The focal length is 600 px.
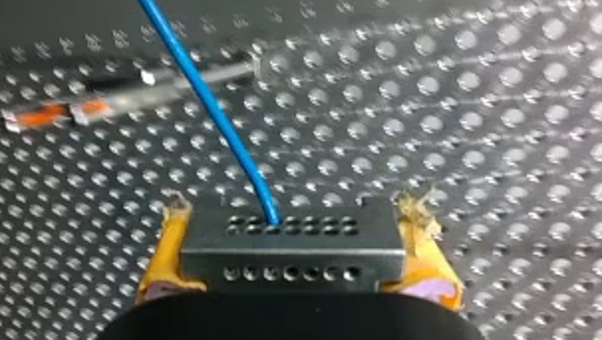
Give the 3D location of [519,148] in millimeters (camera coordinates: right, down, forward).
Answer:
(111, -11, 306)

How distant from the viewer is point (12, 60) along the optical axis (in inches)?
15.77

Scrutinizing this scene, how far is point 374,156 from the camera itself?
332 mm

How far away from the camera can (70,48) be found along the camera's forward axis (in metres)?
0.383

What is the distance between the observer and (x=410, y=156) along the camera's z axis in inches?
12.82

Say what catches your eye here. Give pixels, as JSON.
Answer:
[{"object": "blue cable", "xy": [199, 84]}, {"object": "grey connector", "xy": [289, 249]}]

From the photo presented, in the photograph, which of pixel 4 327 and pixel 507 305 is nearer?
pixel 507 305

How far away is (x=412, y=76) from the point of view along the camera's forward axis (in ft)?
1.033

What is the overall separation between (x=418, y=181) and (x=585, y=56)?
0.328 ft

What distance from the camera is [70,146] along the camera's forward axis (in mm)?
403

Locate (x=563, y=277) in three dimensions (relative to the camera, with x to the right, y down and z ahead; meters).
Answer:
(0.138, 0.057, 0.315)

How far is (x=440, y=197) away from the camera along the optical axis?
32.6 cm

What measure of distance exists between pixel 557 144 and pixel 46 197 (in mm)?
332

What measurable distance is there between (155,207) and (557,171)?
243mm

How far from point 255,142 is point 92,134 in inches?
4.59

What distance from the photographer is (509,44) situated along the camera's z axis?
29.6 cm

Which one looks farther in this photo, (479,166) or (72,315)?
(72,315)
